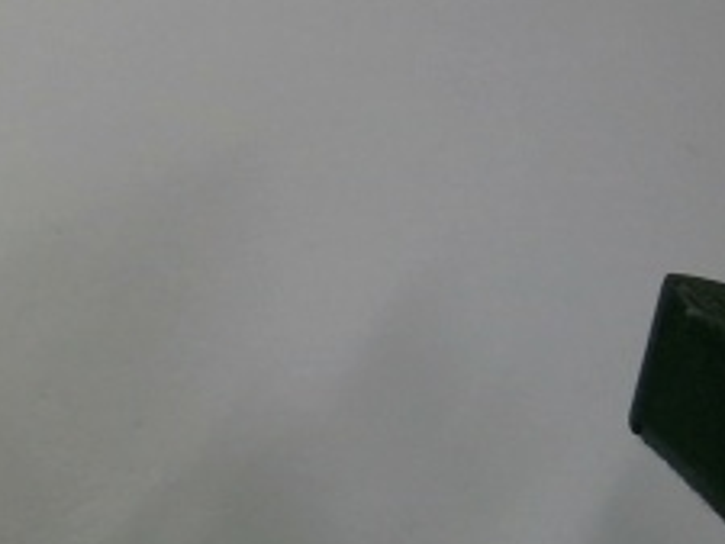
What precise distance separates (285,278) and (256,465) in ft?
0.158

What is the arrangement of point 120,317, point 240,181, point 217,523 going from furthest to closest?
1. point 240,181
2. point 120,317
3. point 217,523

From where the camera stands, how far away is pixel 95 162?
186 millimetres

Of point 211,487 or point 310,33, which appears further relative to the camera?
point 310,33

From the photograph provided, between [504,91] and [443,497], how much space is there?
0.396 feet

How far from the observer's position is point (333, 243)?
0.180 metres

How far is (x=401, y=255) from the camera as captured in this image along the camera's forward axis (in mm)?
181

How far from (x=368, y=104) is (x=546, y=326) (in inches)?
3.19

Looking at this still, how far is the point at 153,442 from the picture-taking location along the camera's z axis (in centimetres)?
14.6

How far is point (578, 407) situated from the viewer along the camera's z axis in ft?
0.535

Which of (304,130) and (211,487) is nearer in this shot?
(211,487)

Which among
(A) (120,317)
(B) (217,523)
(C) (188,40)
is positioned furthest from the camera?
(C) (188,40)

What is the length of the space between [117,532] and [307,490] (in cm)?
4.0

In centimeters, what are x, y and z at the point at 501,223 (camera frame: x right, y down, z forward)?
(3.5, -1.2, 18.9)

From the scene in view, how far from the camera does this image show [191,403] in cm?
15.2

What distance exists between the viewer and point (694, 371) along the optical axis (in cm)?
8.4

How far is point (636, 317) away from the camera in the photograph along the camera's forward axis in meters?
0.178

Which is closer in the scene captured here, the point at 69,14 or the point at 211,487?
the point at 211,487

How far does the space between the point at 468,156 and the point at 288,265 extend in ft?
0.198

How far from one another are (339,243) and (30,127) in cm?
9.6

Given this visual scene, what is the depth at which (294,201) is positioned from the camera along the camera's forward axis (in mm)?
186

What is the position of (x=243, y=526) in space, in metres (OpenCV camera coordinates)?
(-0.024, 0.052, 0.138)

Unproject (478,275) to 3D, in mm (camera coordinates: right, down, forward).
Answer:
(28, 1, 180)
